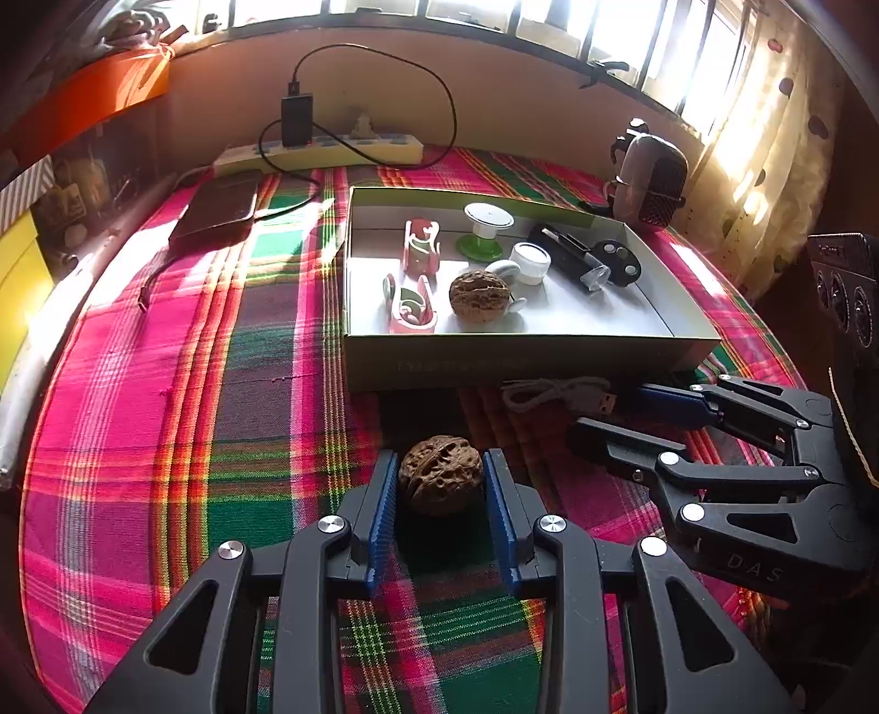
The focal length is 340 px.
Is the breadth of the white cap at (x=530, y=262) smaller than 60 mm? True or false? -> true
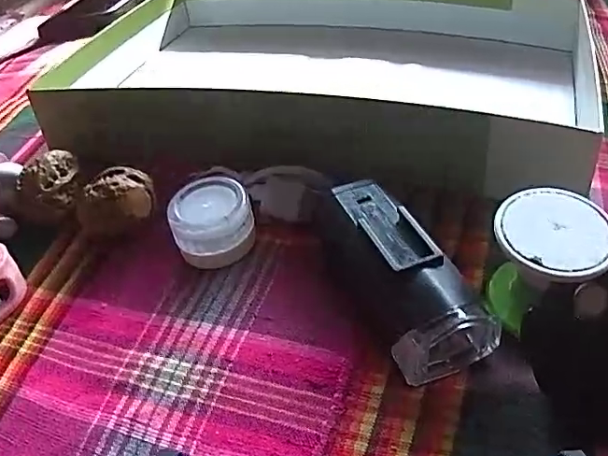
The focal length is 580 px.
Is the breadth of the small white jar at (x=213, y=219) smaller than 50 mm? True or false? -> true
